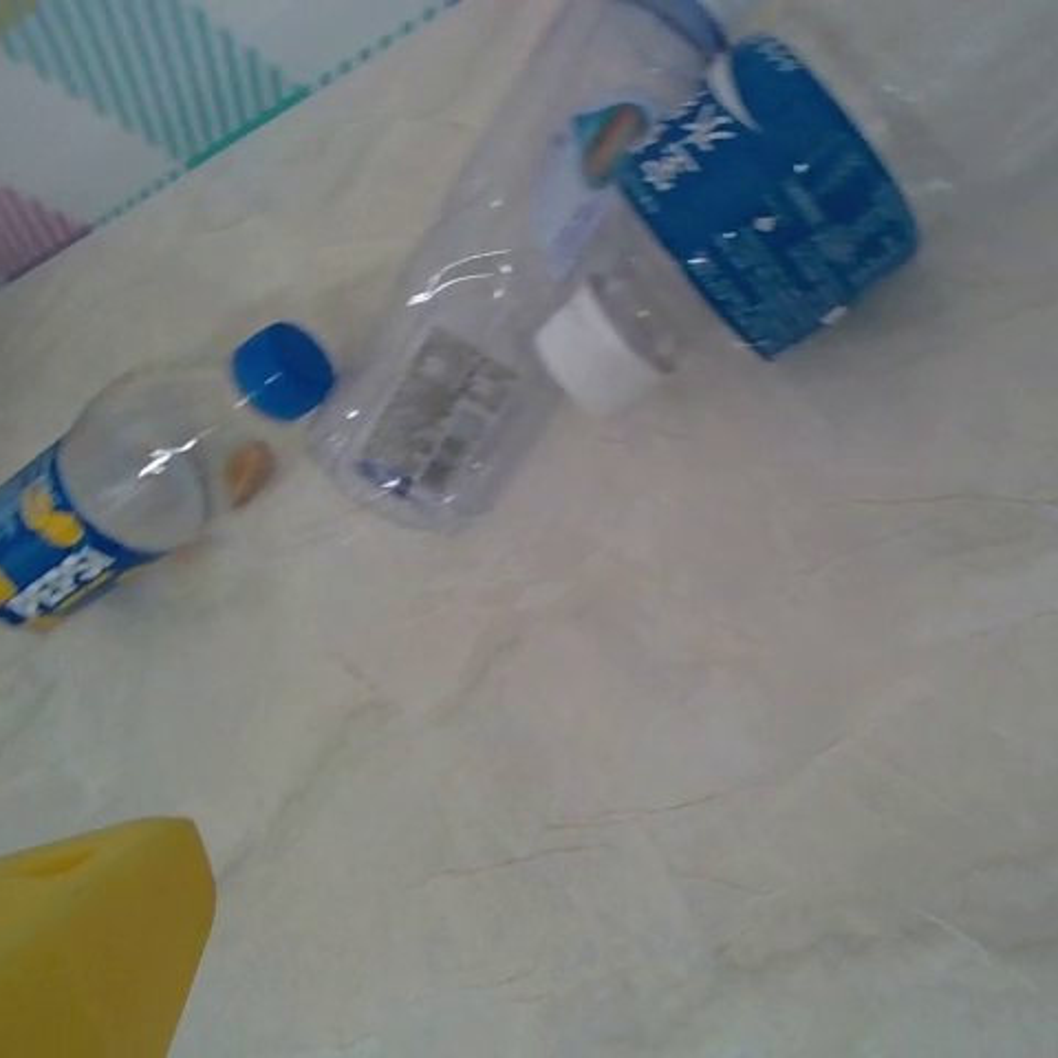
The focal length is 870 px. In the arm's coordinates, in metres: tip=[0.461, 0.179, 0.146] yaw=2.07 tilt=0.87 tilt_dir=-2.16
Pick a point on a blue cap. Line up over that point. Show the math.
Blue cap: pixel (283, 371)
Going straight down, the gripper lands at: (903, 815)
Error right in the picture ≈ -0.177 m
Error up in the picture ≈ 0.140 m
Picture right, in the arm's axes = (cos(yaw), sin(yaw)) = (cos(2.07), sin(2.07)) = (-0.479, 0.878)
Picture up, in the arm's axes = (-sin(yaw), cos(yaw)) = (-0.878, -0.479)
Move = error right * picture right + error up * picture up = -0.177 * (-0.479, 0.878) + 0.140 * (-0.878, -0.479) = (-0.038, -0.222) m
Goal = tip + move = (0.461, 0.179) + (-0.038, -0.222) = (0.423, -0.043) m
Distance to move = sqrt((-0.038)^2 + (-0.222)^2) = 0.225 m
Lined up already (within 0.02 m)? 0.225 >= 0.02, so no
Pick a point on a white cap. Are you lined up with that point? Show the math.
White cap: pixel (600, 353)
Going straight down, the gripper lands at: (903, 815)
Error right in the picture ≈ -0.052 m
Error up in the picture ≈ 0.111 m
Picture right, in the arm's axes = (cos(yaw), sin(yaw)) = (cos(2.07), sin(2.07)) = (-0.479, 0.878)
Picture up, in the arm's axes = (-sin(yaw), cos(yaw)) = (-0.878, -0.479)
Move = error right * picture right + error up * picture up = -0.052 * (-0.479, 0.878) + 0.111 * (-0.878, -0.479) = (-0.073, -0.099) m
Goal = tip + move = (0.461, 0.179) + (-0.073, -0.099) = (0.388, 0.080) m
Distance to move = sqrt((-0.073)^2 + (-0.099)^2) = 0.123 m
Lined up (within 0.02 m)? 0.123 >= 0.02, so no
